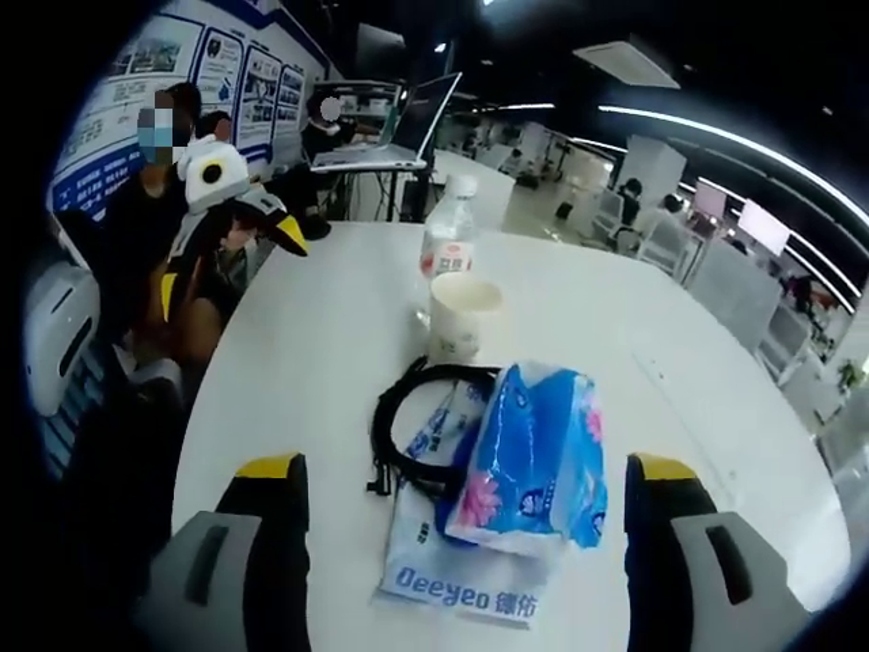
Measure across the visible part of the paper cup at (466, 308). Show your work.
Physical size ~ 9.4 cm
Opposite edges: (464, 363), (468, 272)
Size in pixels = sqrt((468 - 464)**2 + (363 - 272)**2) = 91 px
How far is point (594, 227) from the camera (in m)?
3.357
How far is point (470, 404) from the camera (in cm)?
25.9
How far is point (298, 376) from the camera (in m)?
0.256
